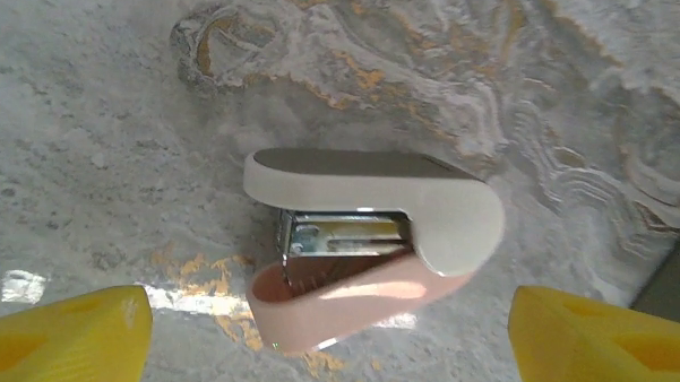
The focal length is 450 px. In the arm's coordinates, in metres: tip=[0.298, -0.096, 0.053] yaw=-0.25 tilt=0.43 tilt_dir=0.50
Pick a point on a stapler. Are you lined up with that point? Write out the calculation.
Stapler: at (384, 233)
Where the gripper would land: (307, 275)
Offset right in the image ≈ 0.019 m
Offset up in the image ≈ 0.011 m
Image right, in the arm's axes = (cos(yaw), sin(yaw)) = (cos(-0.25), sin(-0.25)) = (0.969, -0.247)
Image up, in the arm's axes = (-sin(yaw), cos(yaw)) = (0.247, 0.969)
Move = offset right × image right + offset up × image up = 0.019 × (0.969, -0.247) + 0.011 × (0.247, 0.969) = (0.021, 0.006) m
New position = tip + move = (0.298, -0.096) + (0.021, 0.006) = (0.319, -0.090) m
Length of the move = √(0.021² + 0.006²) = 0.022 m
Lined up (within 0.02 m)? 0.022 ≥ 0.02, so no
